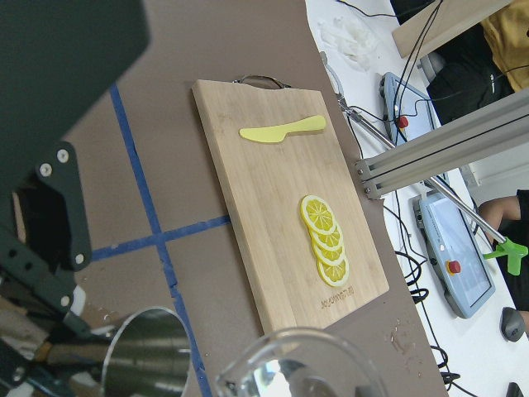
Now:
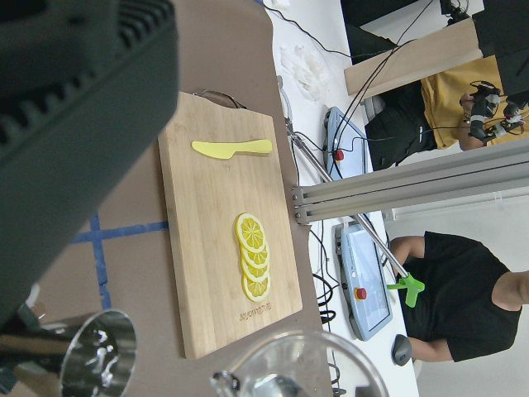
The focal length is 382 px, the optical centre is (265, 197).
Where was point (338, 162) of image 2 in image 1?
[403, 130]
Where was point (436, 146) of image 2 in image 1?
[513, 92]
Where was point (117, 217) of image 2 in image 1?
[177, 218]
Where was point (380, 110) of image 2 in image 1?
[441, 68]
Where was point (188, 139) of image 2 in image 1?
[235, 128]
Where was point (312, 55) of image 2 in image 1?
[354, 23]
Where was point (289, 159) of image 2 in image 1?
[347, 132]
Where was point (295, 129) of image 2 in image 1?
[349, 103]
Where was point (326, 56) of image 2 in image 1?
[368, 22]
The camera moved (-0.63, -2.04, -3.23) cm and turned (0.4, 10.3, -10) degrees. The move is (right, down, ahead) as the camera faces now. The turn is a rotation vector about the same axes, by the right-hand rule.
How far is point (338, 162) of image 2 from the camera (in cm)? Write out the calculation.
Same point in image 1: (403, 130)
Lens distortion: small
Corrected for the turn = (403, 130) rotated by (-0.4, -10.3, 10) degrees = (338, 154)
Shift in y = 154 - 162 = -8 px, too small to triangulate
Depth ≈ 104.5 cm
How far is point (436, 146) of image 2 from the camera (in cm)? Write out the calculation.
Same point in image 1: (513, 92)
Lens distortion: small
Corrected for the turn = (513, 92) rotated by (-0.4, -10.3, 10) degrees = (437, 139)
Shift in y = 139 - 146 = -7 px, too small to triangulate
Depth ≈ 162.3 cm
